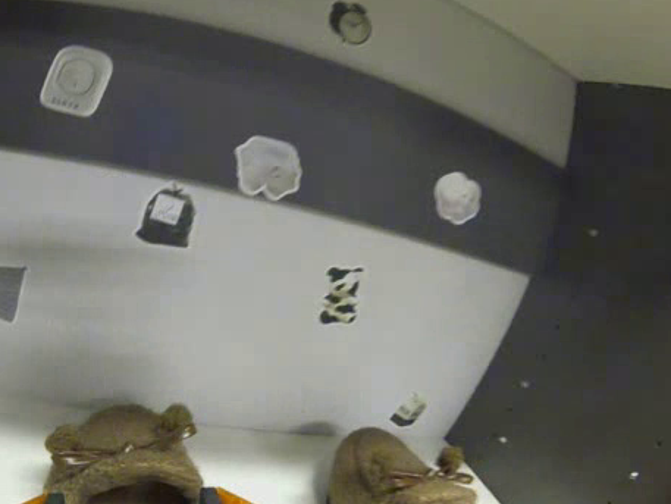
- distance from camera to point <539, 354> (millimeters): 455
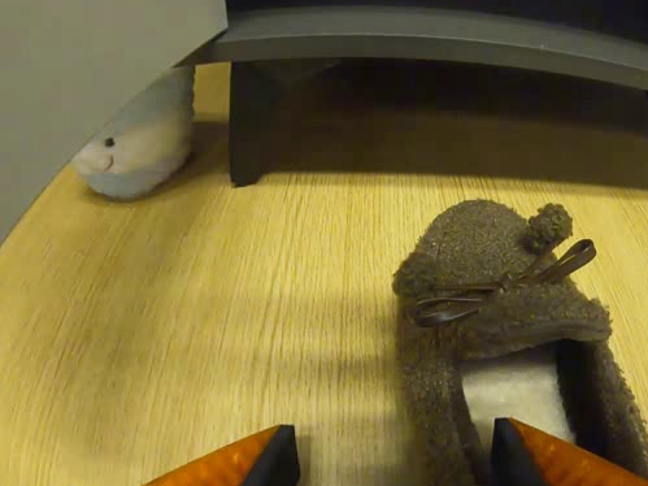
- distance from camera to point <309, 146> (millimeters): 352
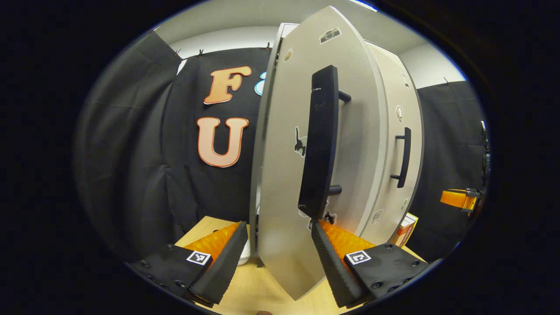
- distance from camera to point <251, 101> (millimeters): 687
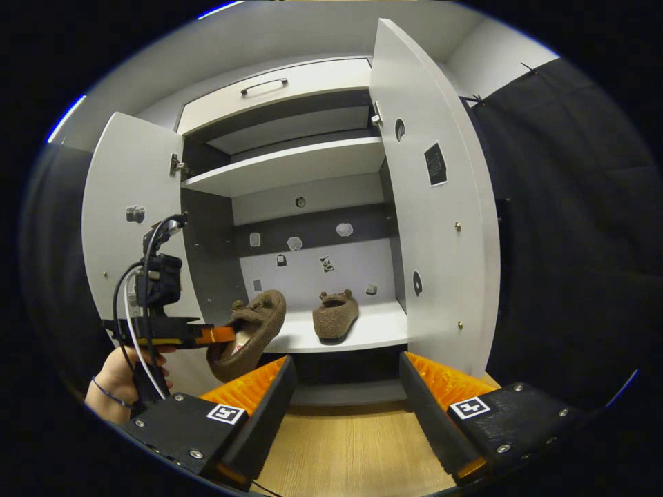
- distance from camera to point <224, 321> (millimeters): 585
